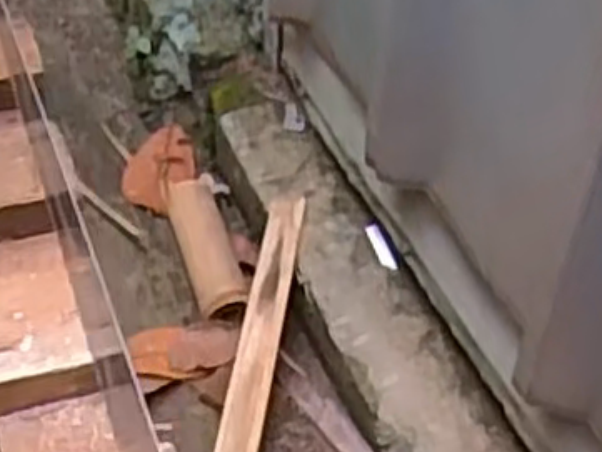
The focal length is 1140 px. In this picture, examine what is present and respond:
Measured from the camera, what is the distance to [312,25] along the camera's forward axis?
1.117 meters

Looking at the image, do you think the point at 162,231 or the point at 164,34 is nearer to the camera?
the point at 162,231

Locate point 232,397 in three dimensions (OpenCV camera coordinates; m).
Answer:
(-0.057, 0.143, 0.951)

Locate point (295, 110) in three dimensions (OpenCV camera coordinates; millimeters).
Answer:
(-5, -119, 1192)

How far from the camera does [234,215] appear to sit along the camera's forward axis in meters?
1.197

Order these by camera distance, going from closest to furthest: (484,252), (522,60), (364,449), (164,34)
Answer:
(522,60) < (484,252) < (364,449) < (164,34)

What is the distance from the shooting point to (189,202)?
3.745ft

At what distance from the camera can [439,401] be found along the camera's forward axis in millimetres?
939

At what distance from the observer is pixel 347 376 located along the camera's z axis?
990 mm

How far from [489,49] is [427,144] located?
0.115 m

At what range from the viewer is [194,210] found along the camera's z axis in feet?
3.712

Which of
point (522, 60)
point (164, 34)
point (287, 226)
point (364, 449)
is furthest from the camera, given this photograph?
point (164, 34)

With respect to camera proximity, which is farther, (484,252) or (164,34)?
(164,34)

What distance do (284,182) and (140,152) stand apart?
0.217m

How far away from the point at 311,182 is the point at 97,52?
428 mm

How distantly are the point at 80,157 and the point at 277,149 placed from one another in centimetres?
22.8

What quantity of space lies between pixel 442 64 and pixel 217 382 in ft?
1.116

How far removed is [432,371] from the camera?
3.145 ft

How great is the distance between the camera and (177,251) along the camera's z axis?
114.3 centimetres

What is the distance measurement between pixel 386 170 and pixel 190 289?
0.251 meters

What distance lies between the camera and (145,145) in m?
1.274

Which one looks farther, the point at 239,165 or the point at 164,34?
the point at 164,34

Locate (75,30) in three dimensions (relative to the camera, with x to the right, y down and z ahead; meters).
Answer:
(-0.289, -0.251, 1.459)
